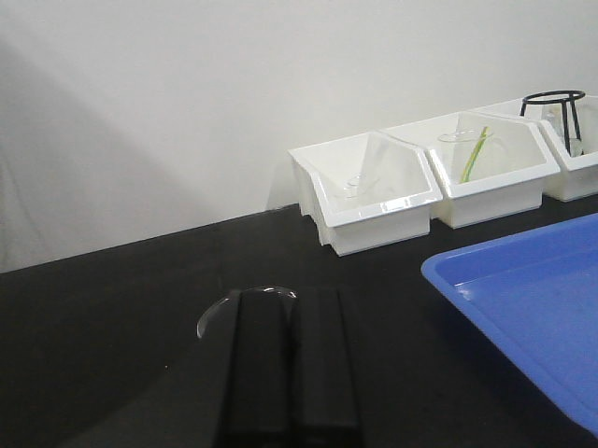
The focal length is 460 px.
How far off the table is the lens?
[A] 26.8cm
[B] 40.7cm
A
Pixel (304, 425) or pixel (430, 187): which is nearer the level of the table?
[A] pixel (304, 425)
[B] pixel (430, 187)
B
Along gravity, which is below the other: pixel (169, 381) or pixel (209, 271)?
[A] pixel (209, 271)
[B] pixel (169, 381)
A
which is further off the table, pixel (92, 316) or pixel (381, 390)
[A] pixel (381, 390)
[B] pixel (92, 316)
A
